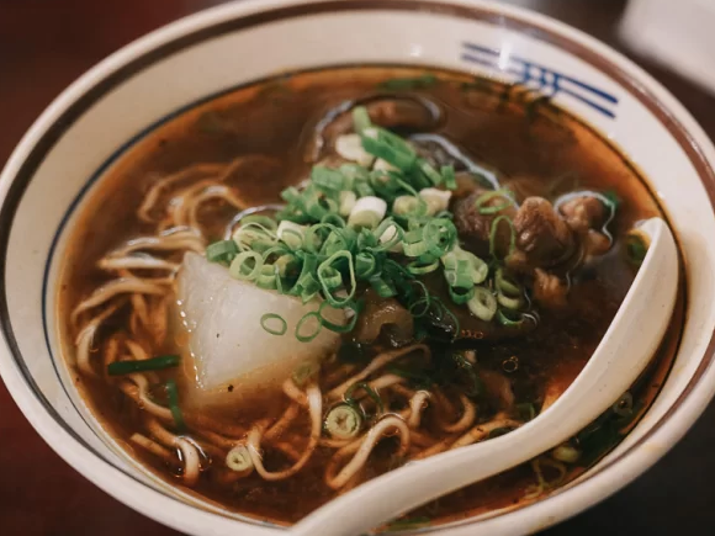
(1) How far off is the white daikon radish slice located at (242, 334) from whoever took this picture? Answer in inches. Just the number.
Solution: 9.6
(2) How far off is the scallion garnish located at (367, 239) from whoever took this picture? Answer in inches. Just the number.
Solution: 9.9
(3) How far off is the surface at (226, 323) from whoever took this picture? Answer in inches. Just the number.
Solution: 9.7
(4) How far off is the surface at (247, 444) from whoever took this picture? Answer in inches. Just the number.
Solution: 9.4
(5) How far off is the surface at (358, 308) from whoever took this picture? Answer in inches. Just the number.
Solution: 9.8
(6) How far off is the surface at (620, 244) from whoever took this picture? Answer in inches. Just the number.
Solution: 10.6
